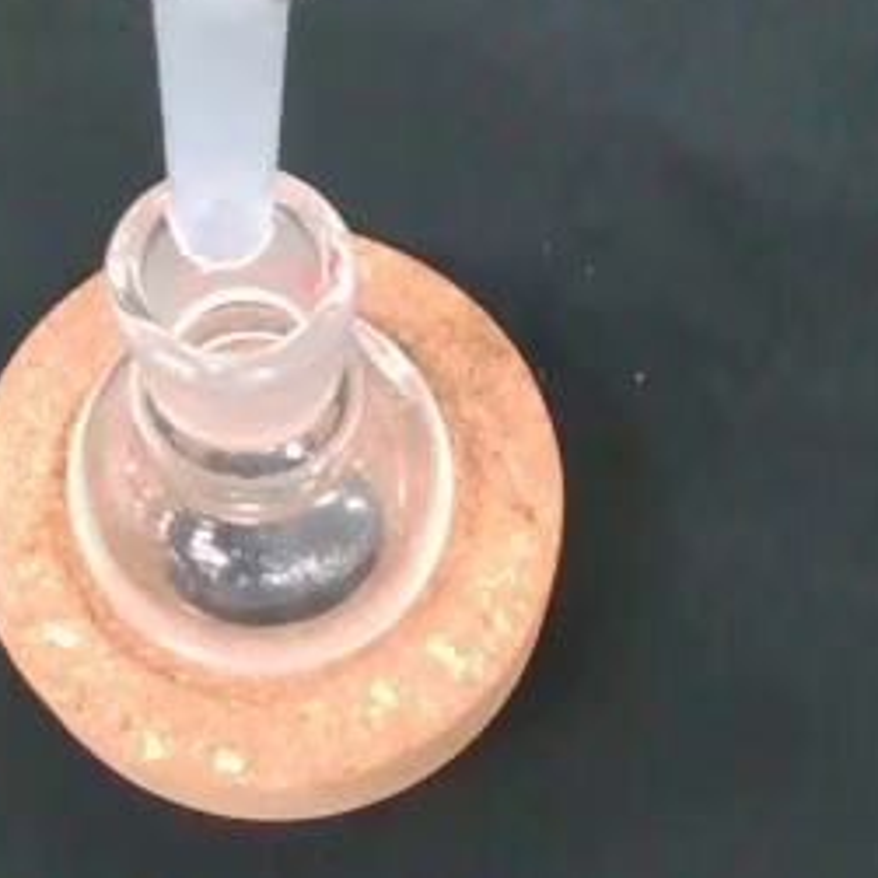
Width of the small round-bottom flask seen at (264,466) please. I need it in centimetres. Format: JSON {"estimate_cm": 4.7}
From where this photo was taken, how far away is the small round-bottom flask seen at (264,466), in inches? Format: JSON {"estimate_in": 10.0}
